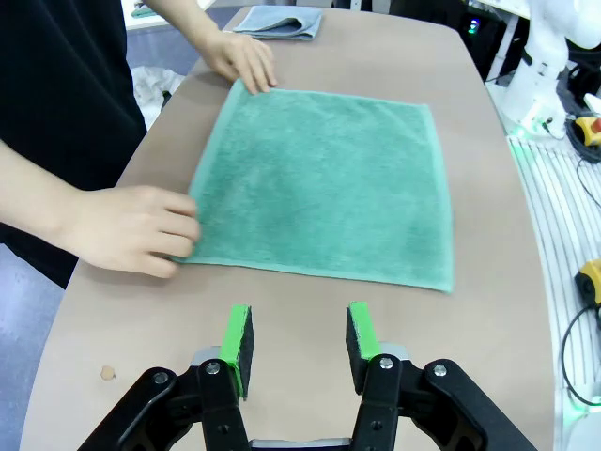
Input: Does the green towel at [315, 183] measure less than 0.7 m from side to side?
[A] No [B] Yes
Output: B
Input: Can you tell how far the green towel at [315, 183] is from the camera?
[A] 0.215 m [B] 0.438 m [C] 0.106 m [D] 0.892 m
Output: B
